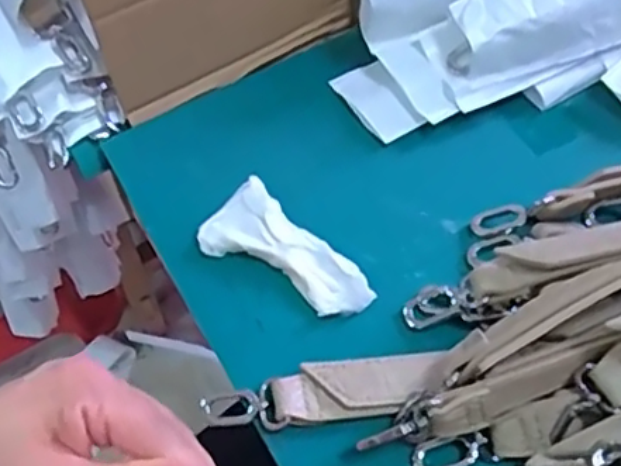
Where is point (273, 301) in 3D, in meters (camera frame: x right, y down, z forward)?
(-0.019, 0.036, 0.407)

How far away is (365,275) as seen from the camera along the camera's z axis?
1.352 ft

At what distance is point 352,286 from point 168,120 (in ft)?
0.522

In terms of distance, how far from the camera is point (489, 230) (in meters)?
0.424

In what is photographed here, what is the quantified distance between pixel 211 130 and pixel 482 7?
169 mm

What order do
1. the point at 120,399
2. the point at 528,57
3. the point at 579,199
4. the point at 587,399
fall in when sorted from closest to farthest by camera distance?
the point at 120,399
the point at 587,399
the point at 579,199
the point at 528,57

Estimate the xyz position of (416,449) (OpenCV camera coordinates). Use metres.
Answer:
(0.048, 0.100, 0.360)

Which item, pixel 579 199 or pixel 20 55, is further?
pixel 20 55

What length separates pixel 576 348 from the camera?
0.342 meters

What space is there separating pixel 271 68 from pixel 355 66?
2.08 inches

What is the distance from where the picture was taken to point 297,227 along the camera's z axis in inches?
16.76

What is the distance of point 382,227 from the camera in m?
0.432

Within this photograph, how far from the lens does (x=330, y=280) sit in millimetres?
407

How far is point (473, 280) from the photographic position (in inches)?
15.41

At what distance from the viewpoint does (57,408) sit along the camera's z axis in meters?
0.288

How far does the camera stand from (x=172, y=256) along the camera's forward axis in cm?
41.9

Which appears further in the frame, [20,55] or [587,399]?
[20,55]

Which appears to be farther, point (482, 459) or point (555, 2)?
point (555, 2)

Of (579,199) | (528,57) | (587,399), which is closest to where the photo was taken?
(587,399)

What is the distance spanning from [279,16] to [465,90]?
12.4 centimetres

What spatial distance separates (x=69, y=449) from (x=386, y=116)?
0.269 meters

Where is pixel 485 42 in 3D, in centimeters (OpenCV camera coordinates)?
(9.8, -10.6, 44.6)

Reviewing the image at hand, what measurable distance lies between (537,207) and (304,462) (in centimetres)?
18.0
